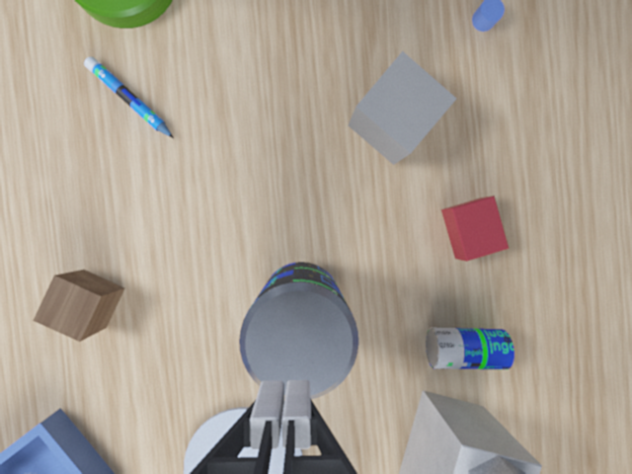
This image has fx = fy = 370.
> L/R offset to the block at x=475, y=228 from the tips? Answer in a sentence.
Compared with the fingertips, the block at x=475, y=228 sits off to the side by 5.7 in right.
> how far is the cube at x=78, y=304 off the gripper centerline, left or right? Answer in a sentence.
The off-center distance of the cube at x=78, y=304 from the gripper centerline is 6.4 in left.
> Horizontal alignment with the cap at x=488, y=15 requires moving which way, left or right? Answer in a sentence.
The side of the gripper that the cap at x=488, y=15 is on is the right.
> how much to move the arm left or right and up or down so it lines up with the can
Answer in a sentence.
To point right at the can, I need to shift 0.2 in right and 0.5 in up.
